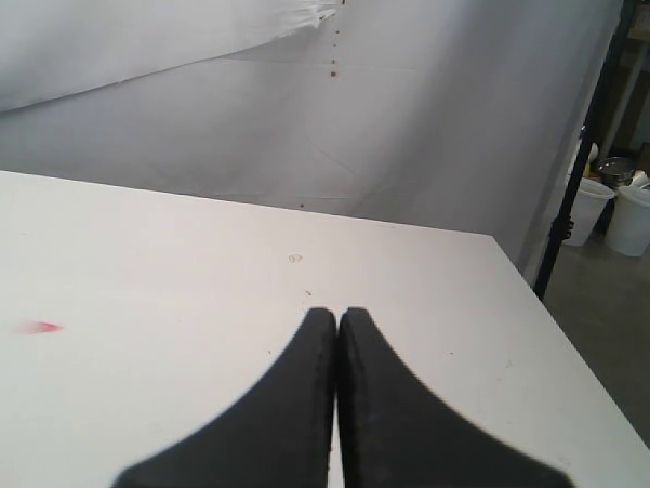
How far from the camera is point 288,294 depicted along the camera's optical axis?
0.531 meters

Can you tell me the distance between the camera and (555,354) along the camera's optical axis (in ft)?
1.701

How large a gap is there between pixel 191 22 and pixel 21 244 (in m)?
0.496

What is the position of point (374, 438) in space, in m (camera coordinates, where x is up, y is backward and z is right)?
(-0.024, -0.067, 0.006)

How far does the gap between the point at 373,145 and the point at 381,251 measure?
14.99 inches

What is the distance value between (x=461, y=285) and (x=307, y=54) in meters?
0.506

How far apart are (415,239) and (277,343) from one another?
305 mm

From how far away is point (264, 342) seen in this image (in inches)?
18.06

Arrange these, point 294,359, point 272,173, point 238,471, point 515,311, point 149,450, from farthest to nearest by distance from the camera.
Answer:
point 272,173 → point 515,311 → point 149,450 → point 294,359 → point 238,471

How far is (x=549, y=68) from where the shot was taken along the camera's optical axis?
0.937m

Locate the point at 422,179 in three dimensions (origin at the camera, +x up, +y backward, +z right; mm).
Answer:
(125, -1018, 187)

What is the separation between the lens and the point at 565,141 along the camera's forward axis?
0.997 metres

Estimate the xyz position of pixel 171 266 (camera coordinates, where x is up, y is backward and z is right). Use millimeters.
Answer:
(-23, -539, -154)

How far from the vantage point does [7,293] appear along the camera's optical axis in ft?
1.498

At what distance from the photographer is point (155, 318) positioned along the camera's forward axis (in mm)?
462

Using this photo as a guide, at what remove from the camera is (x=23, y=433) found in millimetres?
339

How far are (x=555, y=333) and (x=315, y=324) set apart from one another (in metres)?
0.511

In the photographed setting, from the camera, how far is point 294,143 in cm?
96.9

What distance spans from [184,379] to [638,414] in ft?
5.301

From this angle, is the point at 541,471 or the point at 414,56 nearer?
the point at 541,471

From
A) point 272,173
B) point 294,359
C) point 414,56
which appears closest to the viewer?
point 294,359

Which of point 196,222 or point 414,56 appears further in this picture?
point 414,56
